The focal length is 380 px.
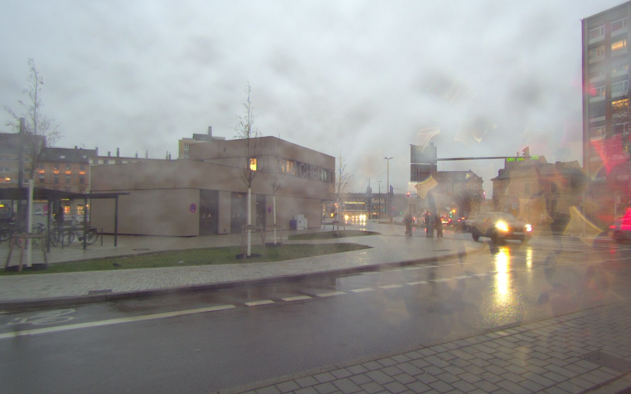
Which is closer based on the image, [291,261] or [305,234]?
[291,261]

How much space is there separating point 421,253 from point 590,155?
7621 centimetres

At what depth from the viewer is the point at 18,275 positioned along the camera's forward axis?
30.3 feet

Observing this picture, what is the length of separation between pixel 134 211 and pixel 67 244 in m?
7.31

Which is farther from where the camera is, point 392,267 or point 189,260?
point 189,260

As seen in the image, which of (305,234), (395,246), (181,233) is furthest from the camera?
(305,234)

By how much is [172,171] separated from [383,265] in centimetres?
1727

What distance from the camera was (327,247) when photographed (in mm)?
16386

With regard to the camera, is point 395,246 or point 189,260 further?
point 395,246

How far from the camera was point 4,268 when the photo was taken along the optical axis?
11.2 m

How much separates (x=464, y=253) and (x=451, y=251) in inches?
23.2

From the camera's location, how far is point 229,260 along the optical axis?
37.5 feet

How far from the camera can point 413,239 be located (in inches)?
767

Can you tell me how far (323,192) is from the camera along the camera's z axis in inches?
1599

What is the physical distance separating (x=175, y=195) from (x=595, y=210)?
63.4 metres

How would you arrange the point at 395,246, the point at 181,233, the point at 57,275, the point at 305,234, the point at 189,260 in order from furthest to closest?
1. the point at 305,234
2. the point at 181,233
3. the point at 395,246
4. the point at 189,260
5. the point at 57,275

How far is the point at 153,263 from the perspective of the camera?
11.6 meters

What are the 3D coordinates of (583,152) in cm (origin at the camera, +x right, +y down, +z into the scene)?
(5130, -812, 7115)

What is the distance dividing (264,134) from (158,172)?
9.99 metres

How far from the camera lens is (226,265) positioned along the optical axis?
10.2m

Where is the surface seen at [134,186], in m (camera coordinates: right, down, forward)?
(-11.71, -0.64, 25.17)

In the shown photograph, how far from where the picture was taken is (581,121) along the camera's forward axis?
234 ft

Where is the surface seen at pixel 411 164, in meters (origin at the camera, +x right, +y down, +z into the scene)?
(6.61, -2.11, 25.92)
